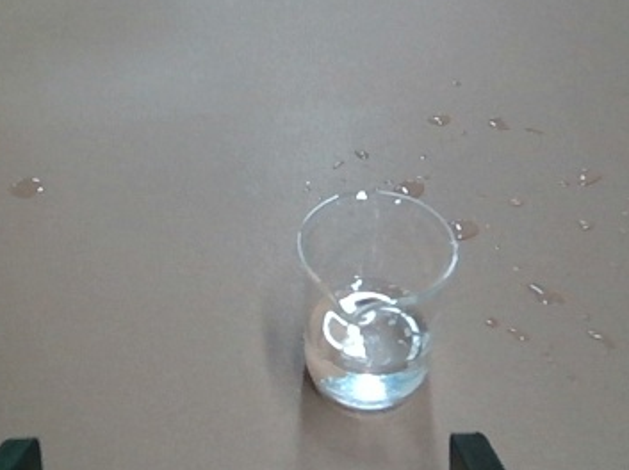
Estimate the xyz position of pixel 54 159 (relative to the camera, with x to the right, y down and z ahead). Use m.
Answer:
(-0.133, -0.039, 0.347)

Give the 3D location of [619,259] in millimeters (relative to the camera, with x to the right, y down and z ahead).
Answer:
(129, 10, 297)

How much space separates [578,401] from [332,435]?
0.087 metres

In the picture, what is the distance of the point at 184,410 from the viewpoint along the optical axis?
0.244 meters

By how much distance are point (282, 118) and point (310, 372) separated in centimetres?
16.5

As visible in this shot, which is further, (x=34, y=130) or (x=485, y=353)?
(x=34, y=130)

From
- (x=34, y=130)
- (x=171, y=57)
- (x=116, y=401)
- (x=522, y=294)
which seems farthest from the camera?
(x=171, y=57)

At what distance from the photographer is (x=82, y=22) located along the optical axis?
45.6 centimetres

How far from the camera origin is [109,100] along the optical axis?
38.6 centimetres

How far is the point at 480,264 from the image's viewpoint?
29.4 cm

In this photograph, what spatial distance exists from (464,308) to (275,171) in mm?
117

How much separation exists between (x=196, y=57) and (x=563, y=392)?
28.8 centimetres

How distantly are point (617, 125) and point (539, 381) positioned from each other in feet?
0.582

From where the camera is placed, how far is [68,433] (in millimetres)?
237

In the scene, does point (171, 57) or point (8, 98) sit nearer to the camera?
point (8, 98)

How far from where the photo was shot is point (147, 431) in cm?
23.8

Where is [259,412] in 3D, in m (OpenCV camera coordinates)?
(-0.019, 0.062, 0.244)

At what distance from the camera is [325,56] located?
1.383ft

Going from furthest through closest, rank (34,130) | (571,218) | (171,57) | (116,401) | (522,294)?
(171,57) → (34,130) → (571,218) → (522,294) → (116,401)

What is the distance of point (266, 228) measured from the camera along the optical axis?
0.310 meters

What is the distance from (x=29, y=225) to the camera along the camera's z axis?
1.023ft

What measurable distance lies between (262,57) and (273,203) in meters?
0.137

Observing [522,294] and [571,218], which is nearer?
[522,294]
